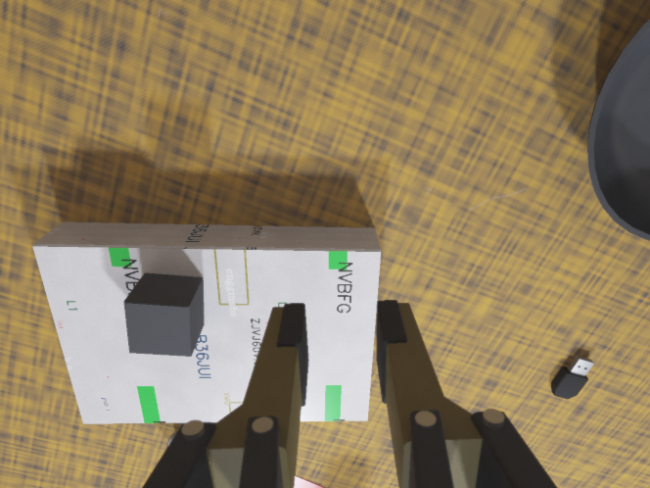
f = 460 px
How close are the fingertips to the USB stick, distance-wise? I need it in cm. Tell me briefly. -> 22 centimetres from the fingertips.
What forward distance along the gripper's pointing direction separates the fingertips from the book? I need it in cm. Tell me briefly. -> Approximately 8 centimetres.
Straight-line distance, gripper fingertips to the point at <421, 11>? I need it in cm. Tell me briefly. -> 16 centimetres in a straight line.
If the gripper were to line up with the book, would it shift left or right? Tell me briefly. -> The answer is left.
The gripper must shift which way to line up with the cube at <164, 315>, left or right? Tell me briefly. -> Looks like left.
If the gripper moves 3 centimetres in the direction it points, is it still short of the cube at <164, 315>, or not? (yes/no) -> yes
